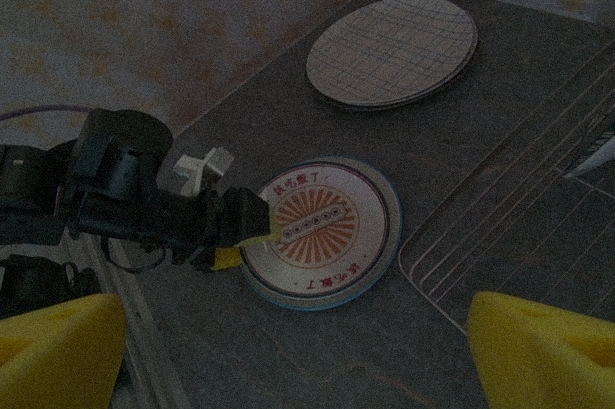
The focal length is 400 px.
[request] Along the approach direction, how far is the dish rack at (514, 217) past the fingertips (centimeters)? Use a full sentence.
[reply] The approach-axis offset between the TCP and the dish rack at (514, 217) is 28 cm.
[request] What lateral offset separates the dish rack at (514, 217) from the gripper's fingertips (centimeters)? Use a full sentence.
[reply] The TCP must translate sideways to align with the dish rack at (514, 217), by 23 cm to the right.
